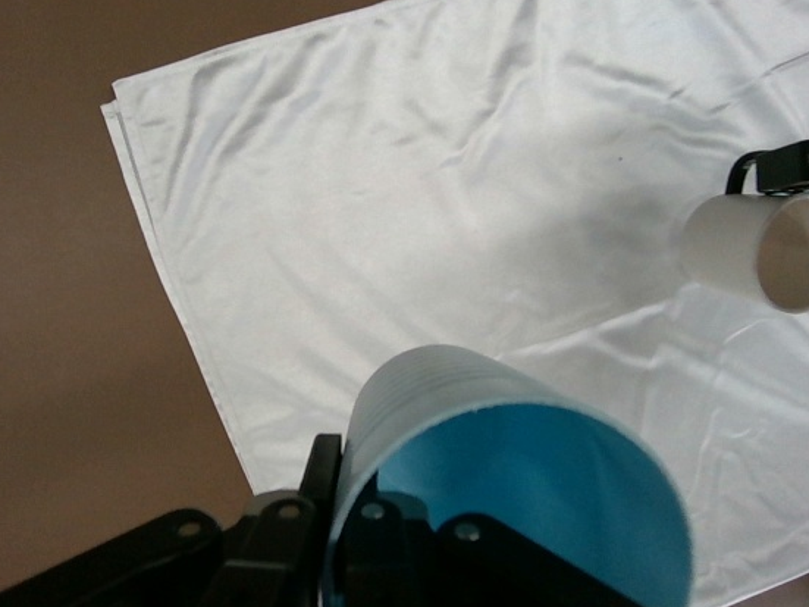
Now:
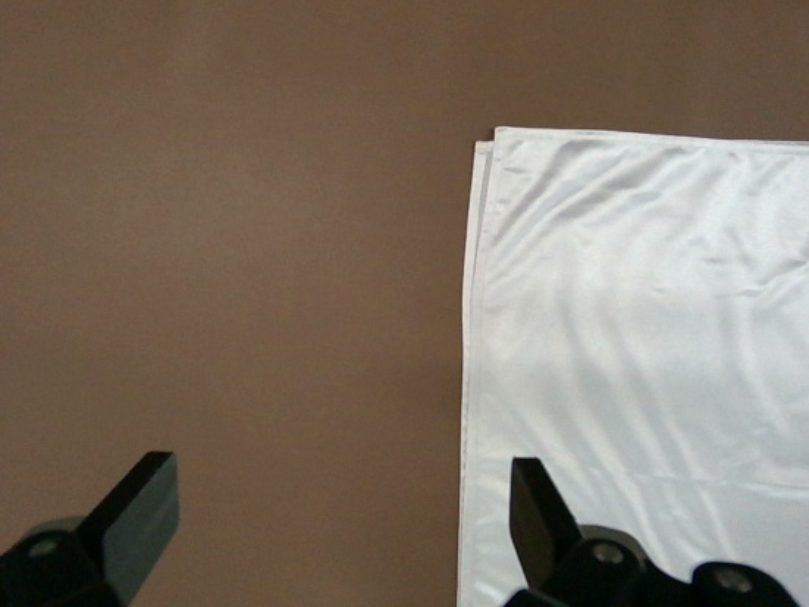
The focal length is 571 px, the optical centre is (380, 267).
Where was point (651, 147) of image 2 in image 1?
[290, 44]
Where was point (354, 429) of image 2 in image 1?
[107, 453]
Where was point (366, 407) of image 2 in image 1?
[109, 427]
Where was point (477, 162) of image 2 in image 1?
[112, 128]
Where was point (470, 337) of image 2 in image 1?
[184, 315]
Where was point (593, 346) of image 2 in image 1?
[314, 275]
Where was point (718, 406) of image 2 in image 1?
[464, 286]
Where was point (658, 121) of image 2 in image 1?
[287, 12]
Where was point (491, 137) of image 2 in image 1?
[112, 96]
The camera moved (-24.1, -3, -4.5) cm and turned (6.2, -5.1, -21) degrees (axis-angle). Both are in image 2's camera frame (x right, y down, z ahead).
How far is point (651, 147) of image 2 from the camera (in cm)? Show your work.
In image 1: (290, 44)
Lens distortion: small
Corrected for the turn = (290, 44) rotated by (-6.2, 5.1, 21) degrees = (414, 105)
Disparity in x = 414 - 651 = -237 px
Pixels from centre = 414 - 380 = 34 px
Depth = (focal length · move right - pixels from centre · move ahead) / disparity = (571 · (-24.1) - 34 · (-4.5)) / (-237) = (-13761.1 - (-153)) / (-237) = -13608.1 / (-237) = 57.4 cm
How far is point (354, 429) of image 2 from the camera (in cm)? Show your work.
In image 1: (107, 453)
Lens distortion: small
Corrected for the turn = (107, 453) rotated by (-6.2, 5.1, 21) degrees = (101, 411)
Disparity in x = 101 - 354 = -253 px
Pixels from centre = 101 - 380 = -279 px
Depth = (focal length · move right - pixels from centre · move ahead) / disparity = (571 · (-24.1) - (-279) · (-4.5)) / (-253) = (-13761.1 - 1255.5) / (-253) = -15016.6 / (-253) = 59.4 cm
